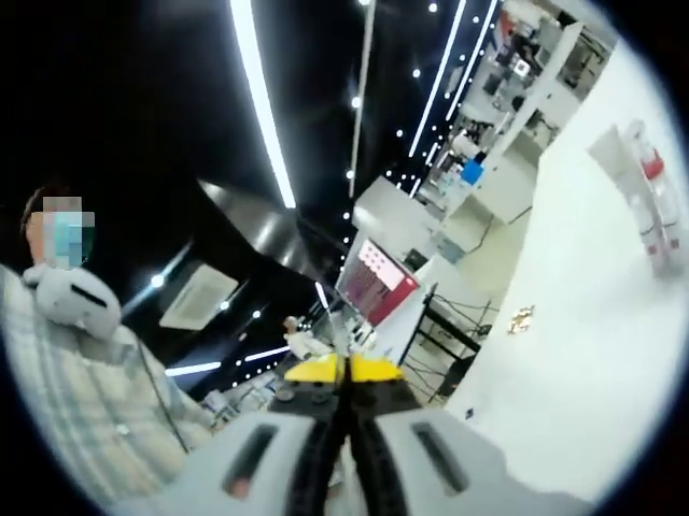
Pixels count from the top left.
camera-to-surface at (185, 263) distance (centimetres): 209
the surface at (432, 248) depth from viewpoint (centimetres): 422
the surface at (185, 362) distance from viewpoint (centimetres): 316
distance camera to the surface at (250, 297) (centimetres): 387
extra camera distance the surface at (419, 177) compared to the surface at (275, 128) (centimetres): 379
